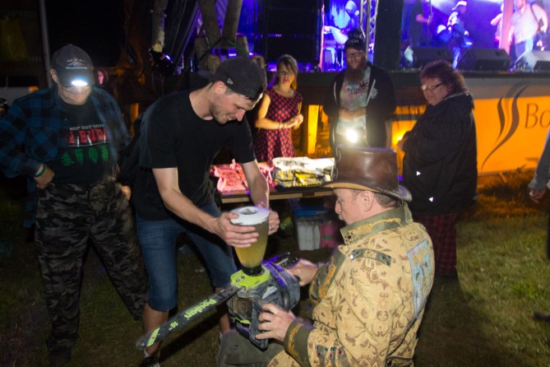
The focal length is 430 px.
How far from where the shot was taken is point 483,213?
695 cm

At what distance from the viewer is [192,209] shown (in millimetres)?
2700

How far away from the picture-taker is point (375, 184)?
1.82 meters

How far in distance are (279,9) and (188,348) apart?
7614 mm

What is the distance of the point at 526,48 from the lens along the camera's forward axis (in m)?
20.1

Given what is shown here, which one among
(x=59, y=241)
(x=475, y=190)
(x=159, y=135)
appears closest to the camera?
(x=159, y=135)

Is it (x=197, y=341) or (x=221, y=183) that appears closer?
(x=197, y=341)

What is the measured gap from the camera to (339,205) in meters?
1.96

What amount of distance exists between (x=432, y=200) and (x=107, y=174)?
309 centimetres

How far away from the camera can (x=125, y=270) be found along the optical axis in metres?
3.80

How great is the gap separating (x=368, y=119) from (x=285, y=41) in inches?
170

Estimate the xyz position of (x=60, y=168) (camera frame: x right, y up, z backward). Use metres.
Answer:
(-1.61, 0.11, -3.39)

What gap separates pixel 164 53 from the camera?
10560 mm

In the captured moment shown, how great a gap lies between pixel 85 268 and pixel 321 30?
727 cm

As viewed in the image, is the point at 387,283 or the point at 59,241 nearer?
the point at 387,283

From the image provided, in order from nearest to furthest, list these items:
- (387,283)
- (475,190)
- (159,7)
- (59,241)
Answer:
1. (387,283)
2. (59,241)
3. (475,190)
4. (159,7)

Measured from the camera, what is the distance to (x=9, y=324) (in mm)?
4326

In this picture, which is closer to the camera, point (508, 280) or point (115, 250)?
point (115, 250)

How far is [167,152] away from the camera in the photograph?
2843mm

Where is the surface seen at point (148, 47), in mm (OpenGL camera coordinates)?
(-3162, 3412, -11291)

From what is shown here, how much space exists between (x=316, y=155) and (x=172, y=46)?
487 cm

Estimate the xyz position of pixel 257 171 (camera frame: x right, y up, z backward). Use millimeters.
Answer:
(-131, 91, -3429)

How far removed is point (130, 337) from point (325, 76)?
20.1 ft
